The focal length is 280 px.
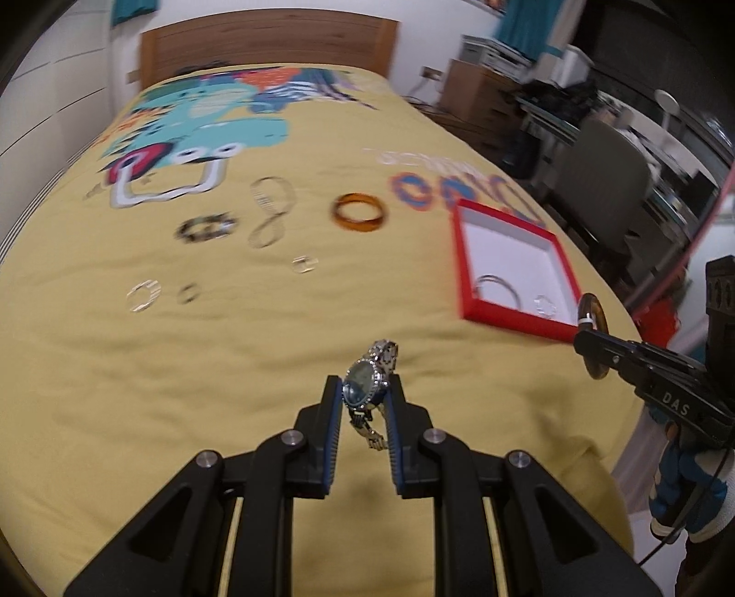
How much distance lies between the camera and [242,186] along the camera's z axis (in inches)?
15.02

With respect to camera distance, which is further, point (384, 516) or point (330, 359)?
point (330, 359)

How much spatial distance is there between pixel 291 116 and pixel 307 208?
19.95 inches

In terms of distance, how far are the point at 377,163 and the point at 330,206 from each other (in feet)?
0.632

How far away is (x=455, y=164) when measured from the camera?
0.585 meters

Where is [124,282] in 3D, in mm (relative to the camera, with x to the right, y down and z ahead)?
(-291, -34, 250)

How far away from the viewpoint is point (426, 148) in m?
0.631

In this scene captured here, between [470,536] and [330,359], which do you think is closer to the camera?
[470,536]

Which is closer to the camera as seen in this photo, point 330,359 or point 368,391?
point 368,391

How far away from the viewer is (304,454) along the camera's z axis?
2.76 inches

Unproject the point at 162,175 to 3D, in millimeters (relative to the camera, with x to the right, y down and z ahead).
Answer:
(-374, -250, 383)

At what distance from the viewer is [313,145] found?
511 millimetres

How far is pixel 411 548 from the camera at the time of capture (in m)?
0.158

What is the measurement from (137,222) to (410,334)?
41.9 cm

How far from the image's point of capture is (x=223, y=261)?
0.292 metres

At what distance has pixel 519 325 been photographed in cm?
30.5

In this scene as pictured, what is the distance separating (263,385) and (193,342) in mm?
85
